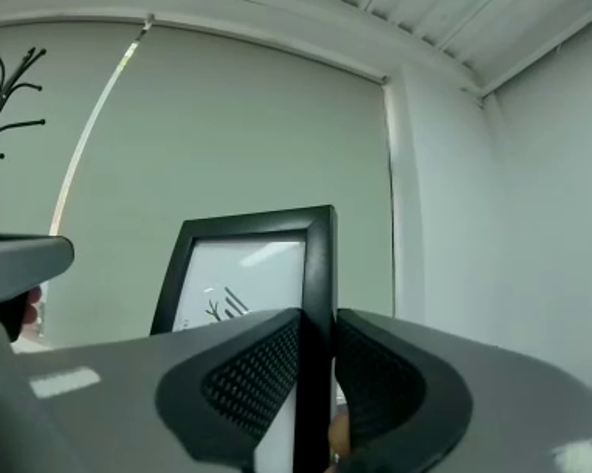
the spot at <524, 196> range from camera: 4ft
depth reading for the spot at <330, 62>: 4ft
the spot at <392, 236> distance from viewpoint: 4ft
